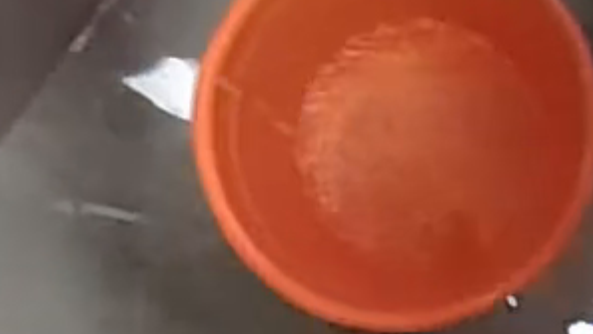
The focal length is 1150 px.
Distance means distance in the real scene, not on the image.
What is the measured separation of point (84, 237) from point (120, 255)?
0.044 meters

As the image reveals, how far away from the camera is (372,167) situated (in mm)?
1191

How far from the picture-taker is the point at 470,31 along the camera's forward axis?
1130 mm

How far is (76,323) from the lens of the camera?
1.292 meters

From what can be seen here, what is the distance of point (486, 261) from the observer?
1.123 metres

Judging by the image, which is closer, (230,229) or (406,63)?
(230,229)

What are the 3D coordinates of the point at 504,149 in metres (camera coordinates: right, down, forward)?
(0.208, -0.018, 1.135)

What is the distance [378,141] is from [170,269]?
27.8cm

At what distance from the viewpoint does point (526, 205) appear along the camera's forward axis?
1.115 metres

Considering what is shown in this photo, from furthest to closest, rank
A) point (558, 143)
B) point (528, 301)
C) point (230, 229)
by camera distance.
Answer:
point (528, 301) → point (558, 143) → point (230, 229)

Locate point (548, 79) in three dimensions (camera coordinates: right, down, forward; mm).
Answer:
(244, -85, 1096)

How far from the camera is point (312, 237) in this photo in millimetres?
1092

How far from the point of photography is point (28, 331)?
1295 millimetres

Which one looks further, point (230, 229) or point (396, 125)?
point (396, 125)

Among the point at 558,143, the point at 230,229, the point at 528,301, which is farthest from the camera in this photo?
the point at 528,301

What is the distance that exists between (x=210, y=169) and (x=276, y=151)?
139mm

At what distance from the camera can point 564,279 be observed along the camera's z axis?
3.959 ft

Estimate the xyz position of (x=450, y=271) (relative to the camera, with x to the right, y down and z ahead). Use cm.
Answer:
(15.3, 10.3, 113.5)

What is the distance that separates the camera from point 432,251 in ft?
3.739

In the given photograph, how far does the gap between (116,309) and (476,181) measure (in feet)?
1.390

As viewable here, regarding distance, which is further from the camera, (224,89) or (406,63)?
(406,63)

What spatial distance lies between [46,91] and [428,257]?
458 mm

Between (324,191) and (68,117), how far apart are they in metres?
0.298
